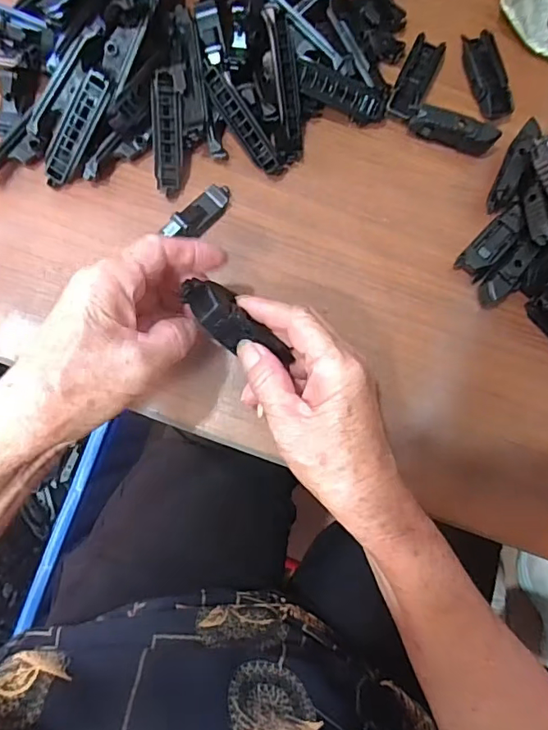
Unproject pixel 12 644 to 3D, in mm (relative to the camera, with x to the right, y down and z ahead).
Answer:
(-189, 202, 360)

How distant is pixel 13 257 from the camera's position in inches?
13.41

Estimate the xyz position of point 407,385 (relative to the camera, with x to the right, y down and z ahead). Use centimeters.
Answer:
(9.3, 1.5, 34.6)

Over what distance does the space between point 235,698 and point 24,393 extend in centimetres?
21.9

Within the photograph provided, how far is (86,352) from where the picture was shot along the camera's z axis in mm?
223

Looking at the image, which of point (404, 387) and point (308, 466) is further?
point (404, 387)

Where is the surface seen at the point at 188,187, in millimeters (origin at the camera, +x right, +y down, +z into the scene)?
(-61, -127, 354)

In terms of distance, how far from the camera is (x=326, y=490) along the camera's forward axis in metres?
0.26

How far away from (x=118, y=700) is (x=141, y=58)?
1.296ft

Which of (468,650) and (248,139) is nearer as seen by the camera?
(468,650)

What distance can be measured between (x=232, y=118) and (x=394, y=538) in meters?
0.28

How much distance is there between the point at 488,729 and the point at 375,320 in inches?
9.49

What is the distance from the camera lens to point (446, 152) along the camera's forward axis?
0.37 metres

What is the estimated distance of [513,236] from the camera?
0.34 m

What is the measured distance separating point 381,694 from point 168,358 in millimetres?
306

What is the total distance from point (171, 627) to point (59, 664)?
7.3cm

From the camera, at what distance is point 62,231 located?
0.35 meters

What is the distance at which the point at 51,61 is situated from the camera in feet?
1.06

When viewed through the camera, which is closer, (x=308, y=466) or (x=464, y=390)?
(x=308, y=466)

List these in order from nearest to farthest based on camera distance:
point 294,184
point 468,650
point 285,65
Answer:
point 468,650 → point 285,65 → point 294,184

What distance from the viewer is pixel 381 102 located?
0.35 metres

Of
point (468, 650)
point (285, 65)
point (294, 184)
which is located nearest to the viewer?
point (468, 650)

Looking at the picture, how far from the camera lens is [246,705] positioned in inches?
11.61
